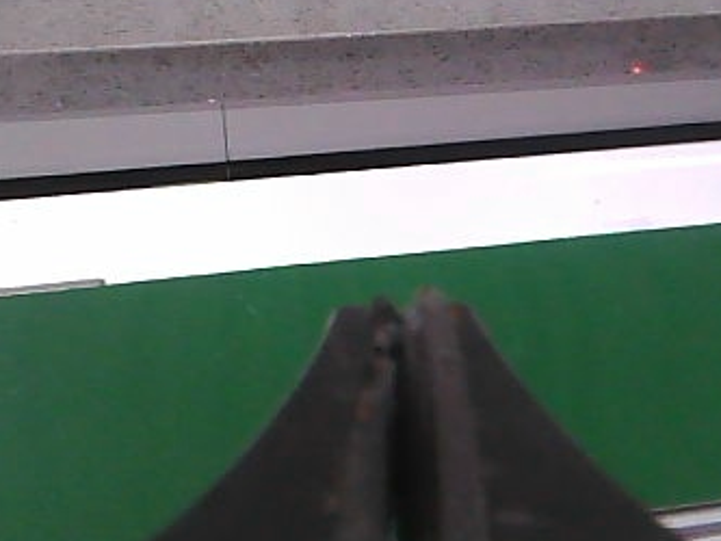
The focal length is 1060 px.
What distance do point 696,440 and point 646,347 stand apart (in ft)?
0.161

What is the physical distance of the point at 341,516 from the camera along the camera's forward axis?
2.92 inches

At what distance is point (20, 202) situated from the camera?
2.075ft

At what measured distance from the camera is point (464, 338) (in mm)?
103

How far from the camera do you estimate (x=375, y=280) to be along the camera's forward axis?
18.28 inches

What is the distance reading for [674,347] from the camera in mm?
428

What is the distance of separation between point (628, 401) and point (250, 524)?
0.351m

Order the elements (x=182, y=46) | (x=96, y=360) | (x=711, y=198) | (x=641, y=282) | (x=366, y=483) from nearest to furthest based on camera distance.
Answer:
(x=366, y=483)
(x=96, y=360)
(x=641, y=282)
(x=182, y=46)
(x=711, y=198)

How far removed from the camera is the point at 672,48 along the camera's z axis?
625 millimetres

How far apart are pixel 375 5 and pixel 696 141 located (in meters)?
0.229

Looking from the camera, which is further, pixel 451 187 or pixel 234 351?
pixel 451 187

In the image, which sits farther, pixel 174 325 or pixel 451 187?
pixel 451 187

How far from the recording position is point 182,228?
24.03 inches

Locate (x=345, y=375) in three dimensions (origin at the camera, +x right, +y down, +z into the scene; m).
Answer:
(-0.001, 0.009, 0.099)

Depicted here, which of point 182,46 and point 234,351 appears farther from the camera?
point 182,46

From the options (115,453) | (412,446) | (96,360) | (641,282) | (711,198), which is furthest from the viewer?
(711,198)

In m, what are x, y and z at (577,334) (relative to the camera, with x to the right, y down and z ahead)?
(0.088, 0.026, 0.435)

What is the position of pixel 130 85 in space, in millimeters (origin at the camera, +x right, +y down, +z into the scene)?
(-130, -105, 599)

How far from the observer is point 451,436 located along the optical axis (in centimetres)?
8.7

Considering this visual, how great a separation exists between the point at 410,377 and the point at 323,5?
546 millimetres

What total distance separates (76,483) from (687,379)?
227 millimetres

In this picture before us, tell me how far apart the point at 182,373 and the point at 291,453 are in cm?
34.5

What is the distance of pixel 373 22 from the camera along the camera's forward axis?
0.606 metres
